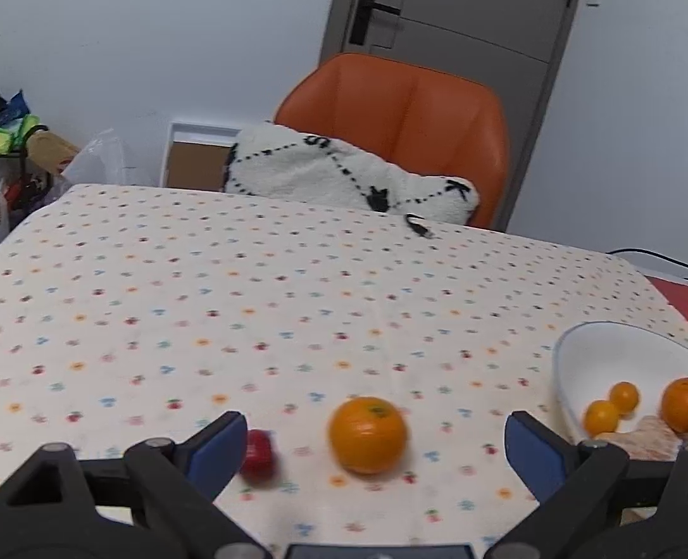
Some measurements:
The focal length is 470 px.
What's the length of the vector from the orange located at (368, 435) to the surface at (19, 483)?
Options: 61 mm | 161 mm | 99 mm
161 mm
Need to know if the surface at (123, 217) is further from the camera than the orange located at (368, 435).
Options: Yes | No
Yes
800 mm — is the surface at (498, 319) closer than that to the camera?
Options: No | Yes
Yes
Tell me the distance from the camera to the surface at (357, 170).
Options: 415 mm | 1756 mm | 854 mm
854 mm
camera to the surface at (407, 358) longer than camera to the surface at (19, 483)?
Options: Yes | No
Yes
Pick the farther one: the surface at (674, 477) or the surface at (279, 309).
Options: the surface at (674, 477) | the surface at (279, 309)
the surface at (279, 309)
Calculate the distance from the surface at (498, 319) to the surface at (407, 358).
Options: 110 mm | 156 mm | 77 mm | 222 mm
110 mm
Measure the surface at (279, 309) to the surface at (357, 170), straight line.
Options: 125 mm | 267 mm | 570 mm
570 mm
